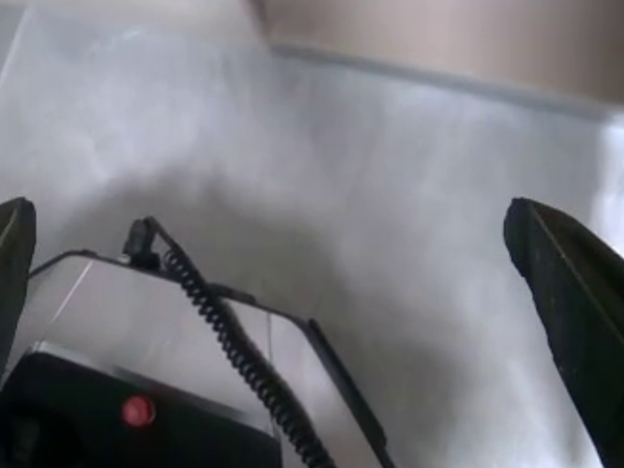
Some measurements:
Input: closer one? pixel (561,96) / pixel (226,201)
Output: pixel (561,96)
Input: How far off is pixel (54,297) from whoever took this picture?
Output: 22.6 inches
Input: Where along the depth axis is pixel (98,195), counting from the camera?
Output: 33.3 inches
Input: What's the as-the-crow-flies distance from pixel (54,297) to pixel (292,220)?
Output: 12.8 inches
